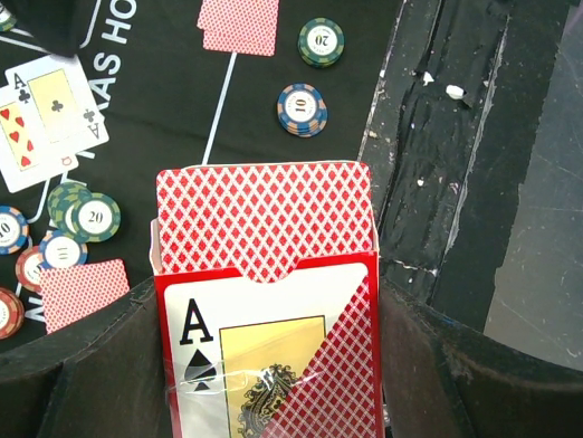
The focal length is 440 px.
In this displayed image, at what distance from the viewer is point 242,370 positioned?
13.0 centimetres

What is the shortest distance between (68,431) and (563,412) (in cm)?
7.4

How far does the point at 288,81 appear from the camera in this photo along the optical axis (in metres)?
0.40

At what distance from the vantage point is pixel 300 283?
131 mm

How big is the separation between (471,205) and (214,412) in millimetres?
344

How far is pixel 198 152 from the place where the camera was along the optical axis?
0.39 meters

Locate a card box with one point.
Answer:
(266,295)

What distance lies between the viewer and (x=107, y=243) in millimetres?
374

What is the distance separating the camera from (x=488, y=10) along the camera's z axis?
420mm

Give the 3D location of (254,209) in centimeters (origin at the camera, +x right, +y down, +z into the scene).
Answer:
(-1.1, -0.3, 13.0)

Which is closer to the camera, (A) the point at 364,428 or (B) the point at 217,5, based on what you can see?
(A) the point at 364,428

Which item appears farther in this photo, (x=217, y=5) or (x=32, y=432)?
(x=217, y=5)

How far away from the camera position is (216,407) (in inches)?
5.14

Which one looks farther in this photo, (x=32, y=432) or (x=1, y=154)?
(x=1, y=154)

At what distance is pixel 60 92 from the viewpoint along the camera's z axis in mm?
375

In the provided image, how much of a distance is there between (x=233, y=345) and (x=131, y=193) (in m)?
0.28

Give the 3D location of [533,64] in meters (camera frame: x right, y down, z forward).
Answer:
(0.229, -0.146, 0.420)

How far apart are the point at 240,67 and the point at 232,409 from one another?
0.33 m
